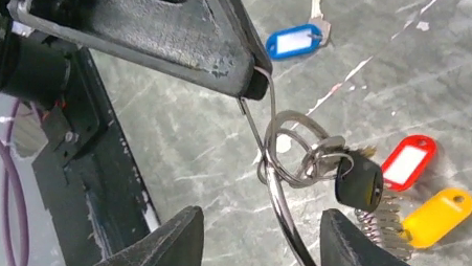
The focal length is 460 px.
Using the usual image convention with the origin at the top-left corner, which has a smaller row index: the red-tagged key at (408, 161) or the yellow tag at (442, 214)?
the red-tagged key

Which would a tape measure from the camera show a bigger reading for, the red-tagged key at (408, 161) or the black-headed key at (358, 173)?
the red-tagged key

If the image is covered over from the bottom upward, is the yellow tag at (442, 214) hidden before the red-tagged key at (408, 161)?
yes

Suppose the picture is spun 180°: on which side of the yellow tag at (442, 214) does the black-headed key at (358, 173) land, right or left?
right

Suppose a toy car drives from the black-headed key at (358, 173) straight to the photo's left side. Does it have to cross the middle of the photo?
yes

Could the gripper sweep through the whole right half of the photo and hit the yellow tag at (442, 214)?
yes

